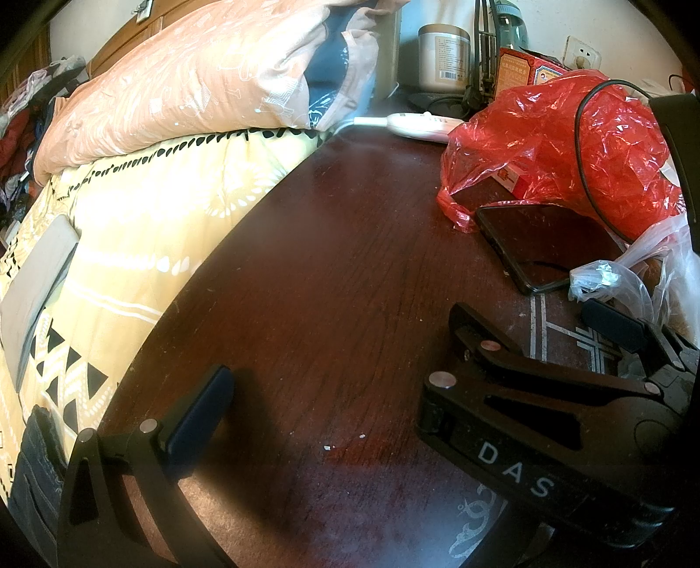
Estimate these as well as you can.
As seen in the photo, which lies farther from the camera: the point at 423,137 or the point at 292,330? the point at 423,137
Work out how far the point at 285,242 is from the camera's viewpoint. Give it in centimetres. 14.2 centimeters
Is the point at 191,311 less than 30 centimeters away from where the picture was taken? yes
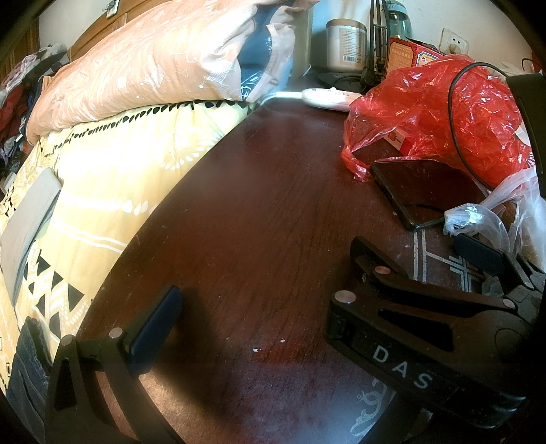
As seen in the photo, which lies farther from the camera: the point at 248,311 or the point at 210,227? the point at 210,227
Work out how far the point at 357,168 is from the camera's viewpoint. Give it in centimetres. 14.6 centimeters
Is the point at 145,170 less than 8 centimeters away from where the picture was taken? no
